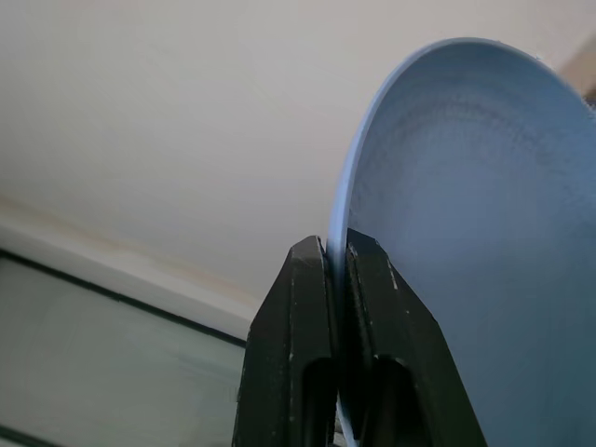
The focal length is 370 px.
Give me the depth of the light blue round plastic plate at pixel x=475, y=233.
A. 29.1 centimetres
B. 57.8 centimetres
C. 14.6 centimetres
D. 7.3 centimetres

C

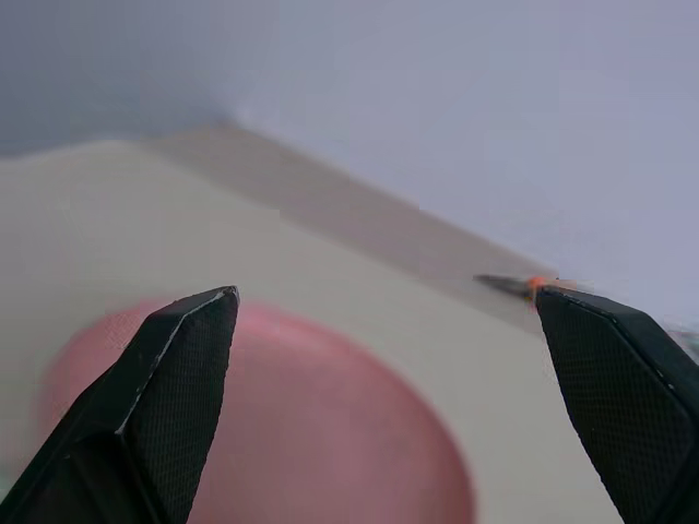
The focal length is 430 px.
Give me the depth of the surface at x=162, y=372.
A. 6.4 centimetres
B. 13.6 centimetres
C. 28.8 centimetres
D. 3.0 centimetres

A

